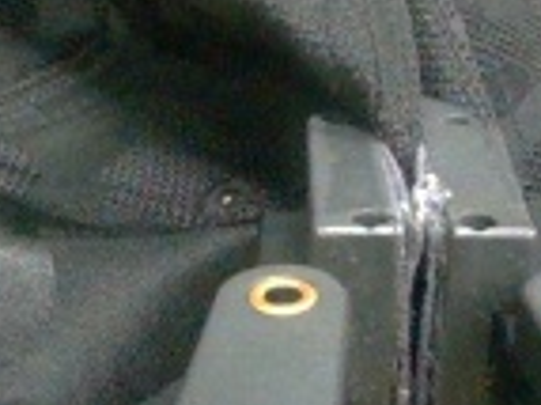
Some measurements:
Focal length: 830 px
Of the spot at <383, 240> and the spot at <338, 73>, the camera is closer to the spot at <383, 240>.
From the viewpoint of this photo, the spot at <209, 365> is 7 centimeters away.
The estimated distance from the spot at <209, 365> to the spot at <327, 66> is 5 centimeters.
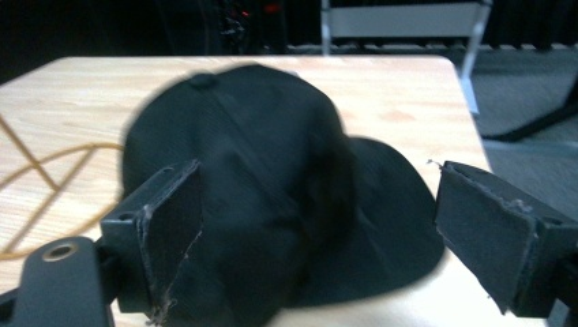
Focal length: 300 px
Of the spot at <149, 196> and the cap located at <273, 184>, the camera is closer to the spot at <149, 196>.
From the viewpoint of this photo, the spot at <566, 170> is 105 centimeters away.
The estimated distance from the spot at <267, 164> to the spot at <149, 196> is 9 centimeters.
